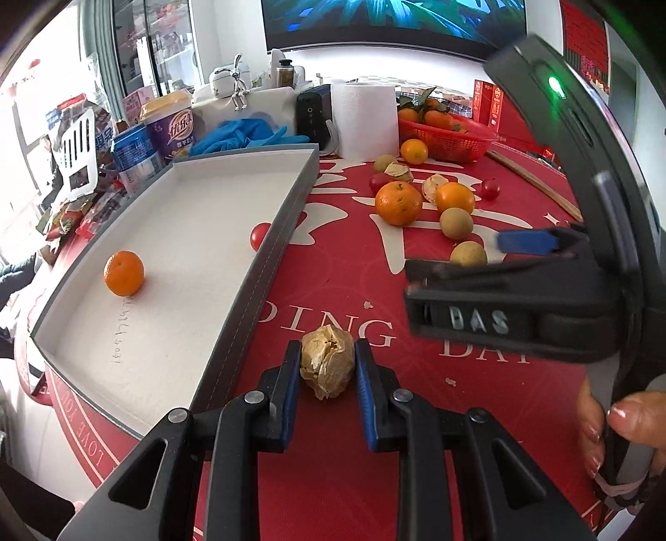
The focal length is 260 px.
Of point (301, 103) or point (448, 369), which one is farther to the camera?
point (301, 103)

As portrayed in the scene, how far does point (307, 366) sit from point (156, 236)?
0.698 feet

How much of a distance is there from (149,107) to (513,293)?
0.41 meters

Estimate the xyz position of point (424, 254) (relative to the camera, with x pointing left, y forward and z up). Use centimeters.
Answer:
(-7.0, 17.4, 2.1)

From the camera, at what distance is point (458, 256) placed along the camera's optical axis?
14.7 cm

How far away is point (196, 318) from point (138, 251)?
0.13m

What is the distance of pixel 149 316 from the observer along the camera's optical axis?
0.15 metres

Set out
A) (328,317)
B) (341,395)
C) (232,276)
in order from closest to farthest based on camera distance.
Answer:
(341,395) < (328,317) < (232,276)

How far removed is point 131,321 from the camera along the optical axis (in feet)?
0.48

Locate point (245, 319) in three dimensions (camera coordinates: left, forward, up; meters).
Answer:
(0.041, 0.122, -0.018)

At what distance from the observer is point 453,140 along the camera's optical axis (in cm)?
25.1

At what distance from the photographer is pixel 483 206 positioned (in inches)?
8.54

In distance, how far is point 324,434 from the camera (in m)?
0.10

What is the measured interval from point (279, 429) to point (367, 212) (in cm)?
18.5

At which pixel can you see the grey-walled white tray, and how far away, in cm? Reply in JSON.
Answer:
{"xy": [266, 266], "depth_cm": 14.5}

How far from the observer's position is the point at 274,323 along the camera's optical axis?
5.71 inches

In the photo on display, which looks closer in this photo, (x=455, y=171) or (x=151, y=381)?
(x=151, y=381)

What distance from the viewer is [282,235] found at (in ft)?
0.55
